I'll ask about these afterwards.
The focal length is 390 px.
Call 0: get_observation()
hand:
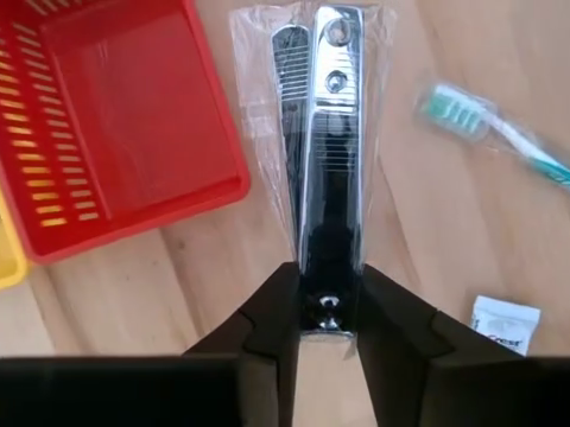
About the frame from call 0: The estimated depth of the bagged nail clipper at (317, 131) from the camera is nine centimetres.
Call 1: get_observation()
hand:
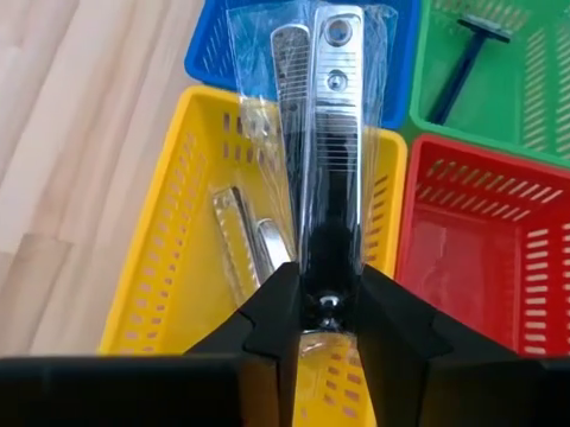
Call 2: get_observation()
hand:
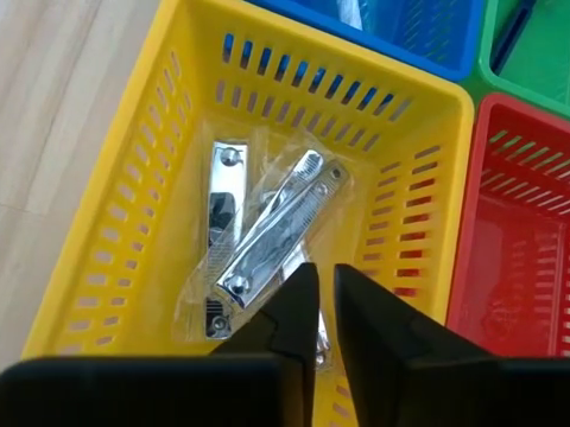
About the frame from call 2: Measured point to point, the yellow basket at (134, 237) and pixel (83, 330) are three centimetres apart.
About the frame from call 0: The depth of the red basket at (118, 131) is twenty-three centimetres.
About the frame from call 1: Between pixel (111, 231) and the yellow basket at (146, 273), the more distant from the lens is pixel (111, 231).
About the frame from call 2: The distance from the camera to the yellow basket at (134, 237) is fourteen centimetres.
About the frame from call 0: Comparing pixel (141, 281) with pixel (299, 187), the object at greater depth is pixel (141, 281).
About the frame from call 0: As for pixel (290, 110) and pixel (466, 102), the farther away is pixel (466, 102).
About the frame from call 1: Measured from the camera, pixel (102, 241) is twenty-one centimetres away.
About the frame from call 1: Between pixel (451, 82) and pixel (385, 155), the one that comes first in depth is pixel (385, 155).
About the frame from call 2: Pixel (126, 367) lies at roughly four centimetres from the camera.
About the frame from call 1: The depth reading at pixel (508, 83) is twenty-eight centimetres.
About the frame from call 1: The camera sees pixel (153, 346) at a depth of nineteen centimetres.
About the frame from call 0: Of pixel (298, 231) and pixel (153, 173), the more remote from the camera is pixel (153, 173).
